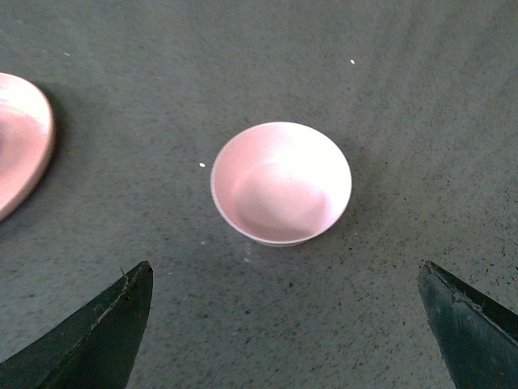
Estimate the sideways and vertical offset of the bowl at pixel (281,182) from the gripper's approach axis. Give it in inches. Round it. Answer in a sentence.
The sideways and vertical offset from the gripper's axis to the bowl at pixel (281,182) is 1 inch to the right and 3 inches down.

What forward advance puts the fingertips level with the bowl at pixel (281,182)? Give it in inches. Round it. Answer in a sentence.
Only counting the approach direction, the bowl at pixel (281,182) is forward of the fingertip plane by 9 inches.

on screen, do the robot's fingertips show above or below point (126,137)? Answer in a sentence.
The robot's fingertips appear below point (126,137) in the photo.

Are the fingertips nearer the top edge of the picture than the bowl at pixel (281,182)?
No.

